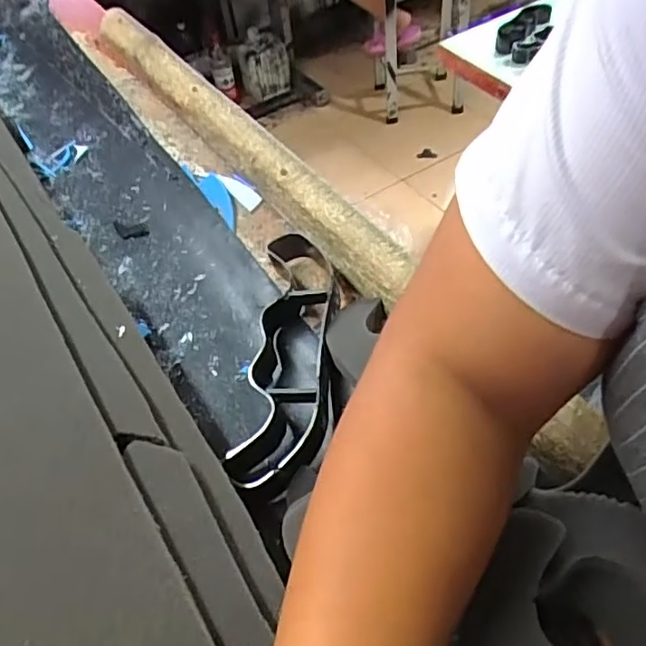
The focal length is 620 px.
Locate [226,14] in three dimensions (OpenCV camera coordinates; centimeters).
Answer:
(-31.6, -100.9, 201.6)

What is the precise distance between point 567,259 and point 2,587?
0.321 metres

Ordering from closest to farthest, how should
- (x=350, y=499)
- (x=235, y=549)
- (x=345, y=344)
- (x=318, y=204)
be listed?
(x=350, y=499) → (x=235, y=549) → (x=345, y=344) → (x=318, y=204)

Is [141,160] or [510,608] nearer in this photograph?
[510,608]

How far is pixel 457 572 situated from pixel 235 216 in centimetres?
42.5

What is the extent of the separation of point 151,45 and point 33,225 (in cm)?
30.3

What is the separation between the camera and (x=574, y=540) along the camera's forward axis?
31.3cm

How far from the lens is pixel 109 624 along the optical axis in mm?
301

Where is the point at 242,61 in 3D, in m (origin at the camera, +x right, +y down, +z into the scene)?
(-0.263, -0.860, 2.021)

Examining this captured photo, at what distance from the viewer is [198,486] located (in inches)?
14.22

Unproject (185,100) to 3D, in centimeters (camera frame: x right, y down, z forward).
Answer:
(-15.1, -24.5, 67.9)

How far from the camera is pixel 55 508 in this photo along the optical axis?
13.87 inches

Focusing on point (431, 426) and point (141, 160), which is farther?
point (141, 160)

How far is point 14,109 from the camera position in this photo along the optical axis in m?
0.752

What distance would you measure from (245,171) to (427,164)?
1.788 meters

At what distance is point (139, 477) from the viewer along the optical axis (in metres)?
0.360

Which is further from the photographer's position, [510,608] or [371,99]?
[371,99]

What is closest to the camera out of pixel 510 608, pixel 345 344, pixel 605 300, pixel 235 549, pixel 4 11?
pixel 605 300

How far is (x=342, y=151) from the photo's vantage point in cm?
234.1

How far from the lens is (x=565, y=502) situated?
326mm

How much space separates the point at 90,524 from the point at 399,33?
2.413 meters

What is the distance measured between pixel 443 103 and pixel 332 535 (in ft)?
7.814

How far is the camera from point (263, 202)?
60.1 cm
